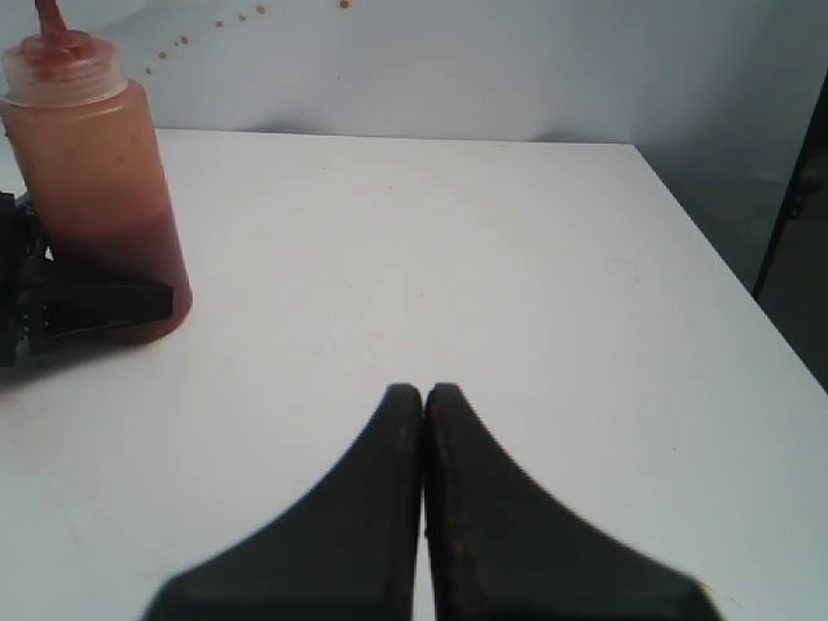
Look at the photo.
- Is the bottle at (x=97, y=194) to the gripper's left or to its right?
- Horizontally, the bottle at (x=97, y=194) is offset from the gripper to the left.
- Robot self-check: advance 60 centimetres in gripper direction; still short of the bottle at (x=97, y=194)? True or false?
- False
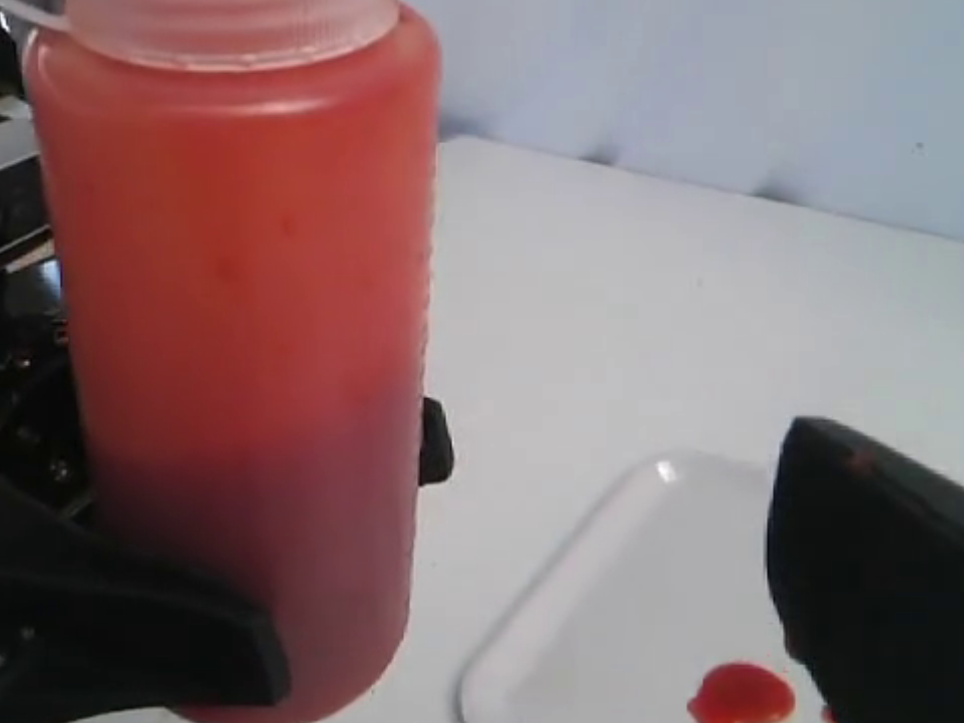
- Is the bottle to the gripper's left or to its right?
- Horizontally, the bottle is offset from the gripper to the left.
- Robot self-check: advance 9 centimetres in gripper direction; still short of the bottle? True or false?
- False
